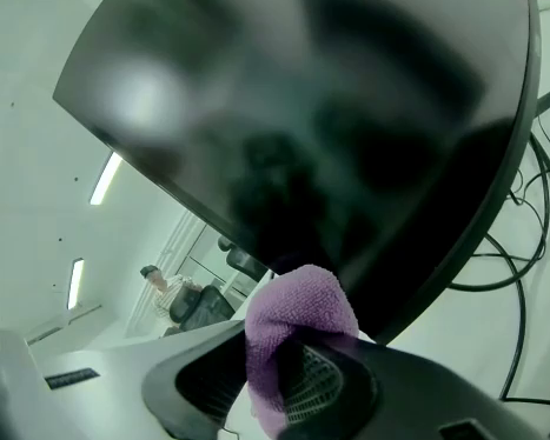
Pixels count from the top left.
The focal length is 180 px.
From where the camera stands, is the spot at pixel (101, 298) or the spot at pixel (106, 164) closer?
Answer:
the spot at pixel (106, 164)
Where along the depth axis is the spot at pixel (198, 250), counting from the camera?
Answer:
3.67 metres
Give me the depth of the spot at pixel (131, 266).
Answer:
3.29 metres
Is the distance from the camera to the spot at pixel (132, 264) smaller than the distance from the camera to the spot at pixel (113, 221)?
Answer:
no
